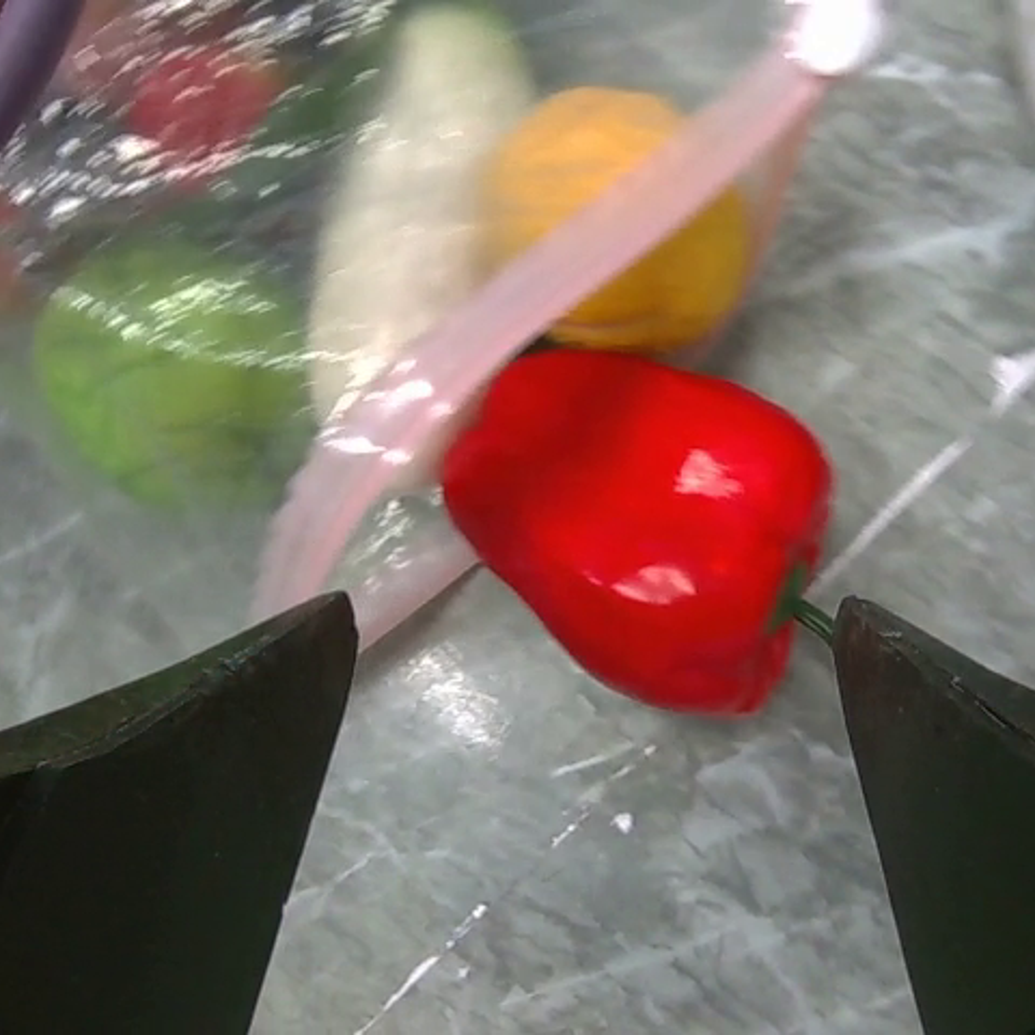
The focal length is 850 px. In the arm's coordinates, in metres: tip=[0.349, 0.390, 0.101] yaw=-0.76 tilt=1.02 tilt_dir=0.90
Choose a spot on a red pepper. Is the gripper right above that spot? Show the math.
Red pepper: at (650, 501)
Where the gripper would land: (609, 619)
Offset right in the image: about 0.008 m
Offset up in the image: about 0.024 m
Image right, in the arm's axes = (cos(yaw), sin(yaw)) = (cos(-0.76), sin(-0.76)) = (0.725, -0.689)
Image up, in the arm's axes = (-sin(yaw), cos(yaw)) = (0.689, 0.725)
Move = offset right * image right + offset up * image up = 0.008 * (0.725, -0.689) + 0.024 * (0.689, 0.725) = (0.022, 0.012) m
Goal = tip + move = (0.349, 0.390) + (0.022, 0.012) = (0.371, 0.402) m
Distance to move = sqrt(0.022^2 + 0.012^2) = 0.025 m
Lined up (within 0.02 m)? 0.025 >= 0.02, so no
